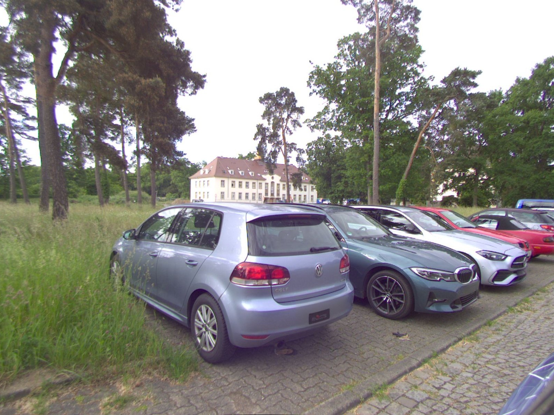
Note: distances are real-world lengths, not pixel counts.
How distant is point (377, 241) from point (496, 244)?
2933 millimetres

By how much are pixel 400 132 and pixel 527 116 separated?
23.5 metres

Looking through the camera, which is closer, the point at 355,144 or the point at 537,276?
the point at 537,276

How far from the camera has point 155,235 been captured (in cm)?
448

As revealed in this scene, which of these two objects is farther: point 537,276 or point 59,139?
point 59,139

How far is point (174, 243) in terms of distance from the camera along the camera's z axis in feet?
12.8

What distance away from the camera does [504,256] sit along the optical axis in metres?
6.35

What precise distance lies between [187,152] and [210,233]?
1962 inches

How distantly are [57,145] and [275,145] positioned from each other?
52998mm

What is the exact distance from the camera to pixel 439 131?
49301 millimetres

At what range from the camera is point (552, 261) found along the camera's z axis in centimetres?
976

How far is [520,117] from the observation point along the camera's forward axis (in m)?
62.7

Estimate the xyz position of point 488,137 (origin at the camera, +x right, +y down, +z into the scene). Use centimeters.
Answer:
(3341, -1065, 5584)

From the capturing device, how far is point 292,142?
62.2m

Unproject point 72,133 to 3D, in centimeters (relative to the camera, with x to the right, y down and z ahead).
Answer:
(-588, -206, 964)

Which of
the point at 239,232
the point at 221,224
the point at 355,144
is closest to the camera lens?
the point at 239,232

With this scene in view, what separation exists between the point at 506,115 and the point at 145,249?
61.3 meters

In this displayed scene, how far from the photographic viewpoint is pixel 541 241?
31.6 feet

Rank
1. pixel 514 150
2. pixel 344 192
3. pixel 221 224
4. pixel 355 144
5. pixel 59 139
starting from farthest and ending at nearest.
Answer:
1. pixel 344 192
2. pixel 514 150
3. pixel 355 144
4. pixel 59 139
5. pixel 221 224

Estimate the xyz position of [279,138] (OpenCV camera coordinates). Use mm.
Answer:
(449, -12348, 63550)

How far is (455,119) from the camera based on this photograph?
151 ft

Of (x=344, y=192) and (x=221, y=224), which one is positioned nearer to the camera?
(x=221, y=224)

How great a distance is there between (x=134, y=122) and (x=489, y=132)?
59.5m
